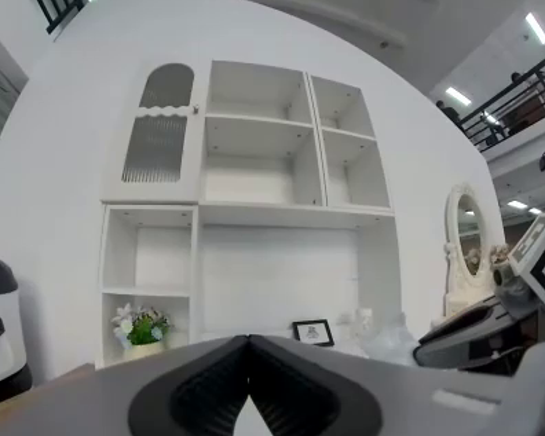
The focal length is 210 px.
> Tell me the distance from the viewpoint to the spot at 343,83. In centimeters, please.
88.0 cm
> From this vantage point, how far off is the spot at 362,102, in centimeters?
89.8 cm
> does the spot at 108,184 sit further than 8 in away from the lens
yes
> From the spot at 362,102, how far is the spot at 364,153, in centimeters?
25.5 cm
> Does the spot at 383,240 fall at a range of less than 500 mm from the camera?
no
